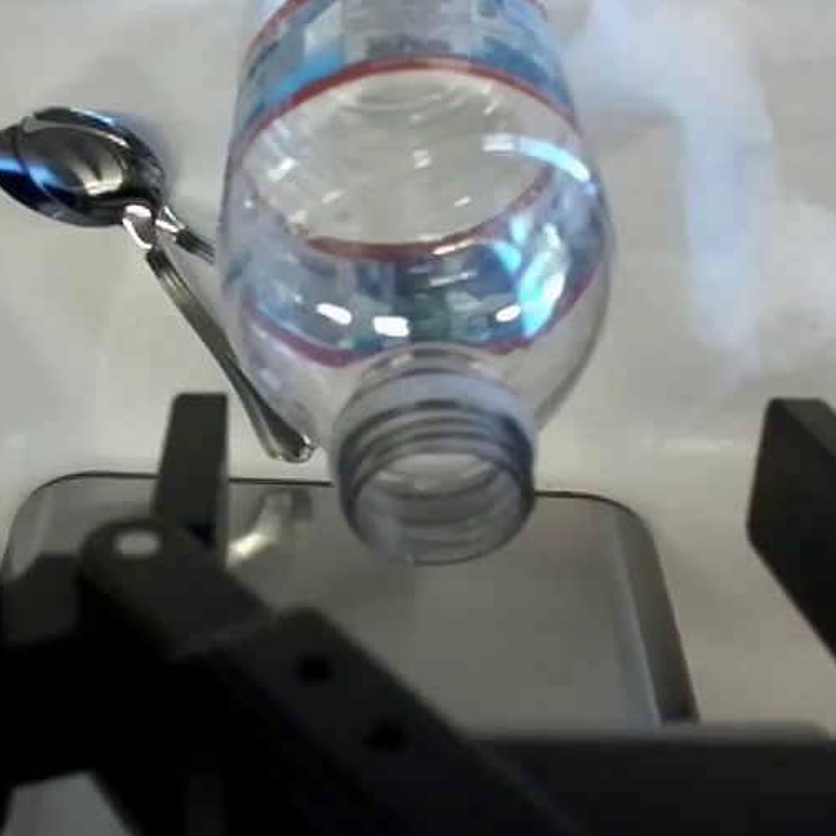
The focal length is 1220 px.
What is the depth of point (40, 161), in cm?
32.8
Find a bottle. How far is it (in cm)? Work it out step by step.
Position in the image: (413, 234)
Opposite edges: (228, 166), (603, 195)
Size in the image = sqrt((603 - 228)^2 + (195 - 166)^2) = 376 px
Physical size ≈ 5.8 cm
Distance from the camera = focal length * physical size / size in the image = 1220 * 5.8 / 376 = 18.8 cm
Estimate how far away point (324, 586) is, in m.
0.41
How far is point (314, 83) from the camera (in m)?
0.19
